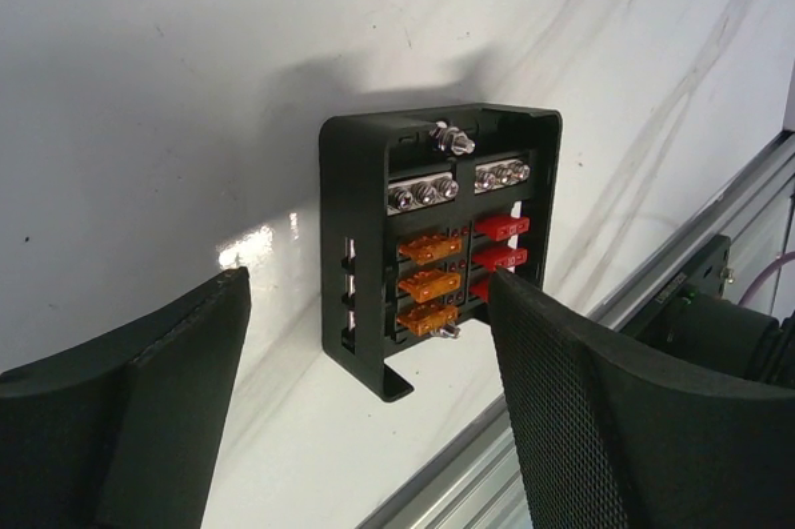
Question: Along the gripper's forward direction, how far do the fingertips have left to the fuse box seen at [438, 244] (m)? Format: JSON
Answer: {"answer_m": 0.012}

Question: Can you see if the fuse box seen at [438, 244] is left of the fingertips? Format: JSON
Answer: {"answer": false}

